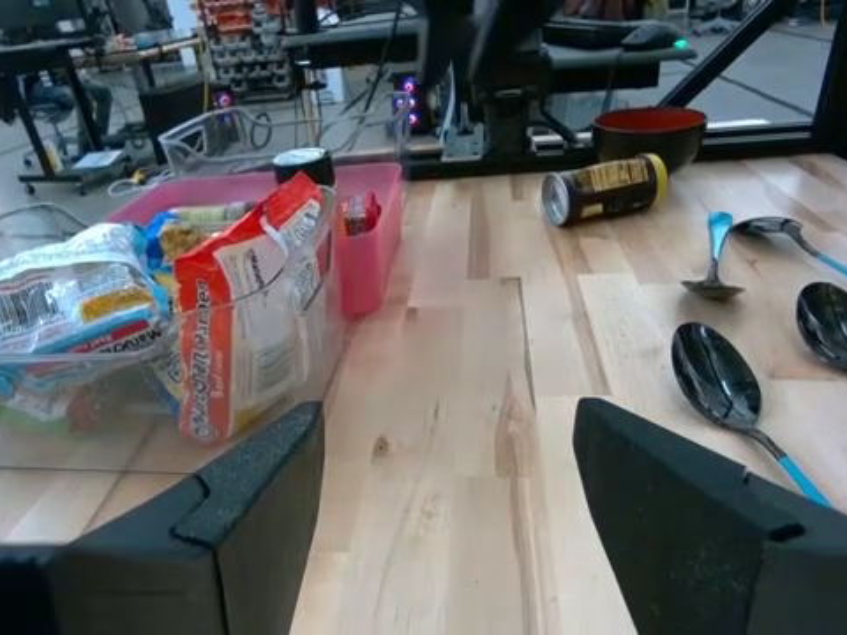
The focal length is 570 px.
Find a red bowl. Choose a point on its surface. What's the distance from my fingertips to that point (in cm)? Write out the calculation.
Where the fingertips would meet: at (451, 422), depth: about 11.0 cm
Red bowl: at (643, 134), depth: about 57.0 cm
Forward = object depth - fingertip depth = 57.0 - 11.0 = 46.0 cm
Right of the fingertips: about 23.5 cm
Down from the fingertips: about -20.8 cm
Straight-line distance = sqrt(forward^2 + right^2 + down^2) = sqrt(46.0^2 + 23.5^2 + (-20.8)^2) = 55.7 cm
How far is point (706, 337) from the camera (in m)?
0.32
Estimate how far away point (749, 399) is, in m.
0.29
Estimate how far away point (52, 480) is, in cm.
31.4
